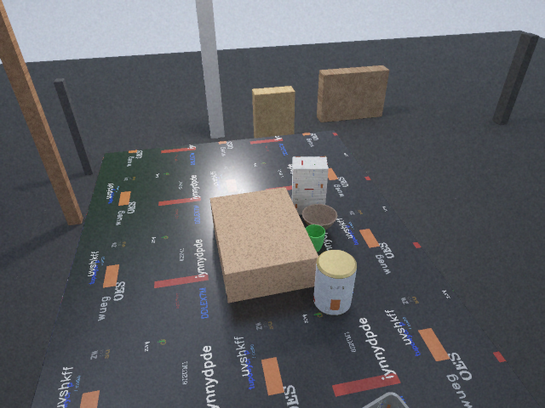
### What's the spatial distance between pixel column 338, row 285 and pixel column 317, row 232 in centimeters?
22.3

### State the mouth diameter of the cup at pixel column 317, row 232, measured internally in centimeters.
4.3

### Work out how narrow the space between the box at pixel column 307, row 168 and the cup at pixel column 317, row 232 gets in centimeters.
10.1

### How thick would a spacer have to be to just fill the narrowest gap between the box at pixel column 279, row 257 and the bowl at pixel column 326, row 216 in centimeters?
2.2

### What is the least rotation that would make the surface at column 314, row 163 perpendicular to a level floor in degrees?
90

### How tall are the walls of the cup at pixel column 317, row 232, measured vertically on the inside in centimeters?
4.6

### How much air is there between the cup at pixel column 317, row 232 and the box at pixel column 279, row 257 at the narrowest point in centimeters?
0.8

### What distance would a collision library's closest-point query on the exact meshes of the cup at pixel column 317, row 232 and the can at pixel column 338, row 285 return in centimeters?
10.0

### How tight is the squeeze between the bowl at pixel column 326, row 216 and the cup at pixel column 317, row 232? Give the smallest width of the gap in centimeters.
0.6

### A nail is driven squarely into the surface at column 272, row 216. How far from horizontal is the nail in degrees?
90

